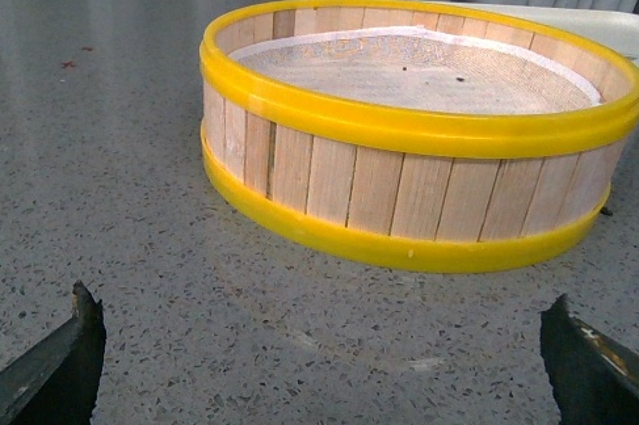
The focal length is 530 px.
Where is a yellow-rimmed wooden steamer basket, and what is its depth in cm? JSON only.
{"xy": [371, 182], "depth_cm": 19.9}
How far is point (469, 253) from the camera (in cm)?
20.8
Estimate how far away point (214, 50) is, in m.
0.24
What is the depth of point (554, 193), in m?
0.20
